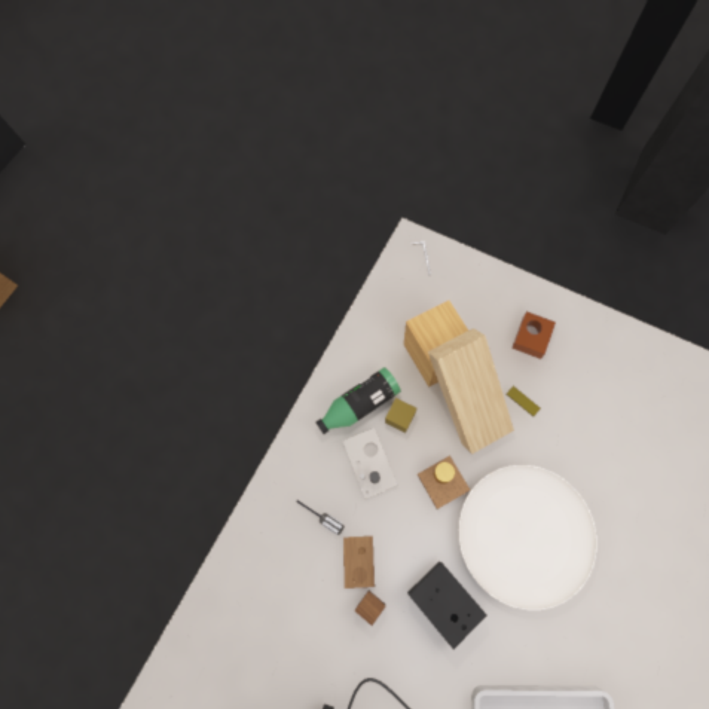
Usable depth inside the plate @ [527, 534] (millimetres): 29
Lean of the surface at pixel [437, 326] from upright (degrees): 90
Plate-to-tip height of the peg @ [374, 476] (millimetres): 34
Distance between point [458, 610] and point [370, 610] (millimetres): 149
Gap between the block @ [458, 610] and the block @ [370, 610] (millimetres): 42
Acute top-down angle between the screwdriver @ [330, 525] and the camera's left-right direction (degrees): 33
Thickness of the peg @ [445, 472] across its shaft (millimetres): 35
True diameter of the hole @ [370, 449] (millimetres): 28
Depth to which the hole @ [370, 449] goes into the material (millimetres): 12
